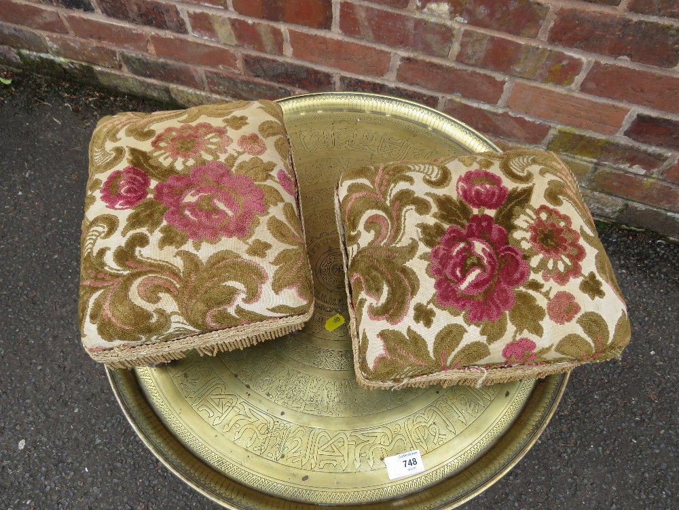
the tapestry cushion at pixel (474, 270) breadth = 12.6 inches.
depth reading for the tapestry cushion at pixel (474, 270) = 24.8 inches.
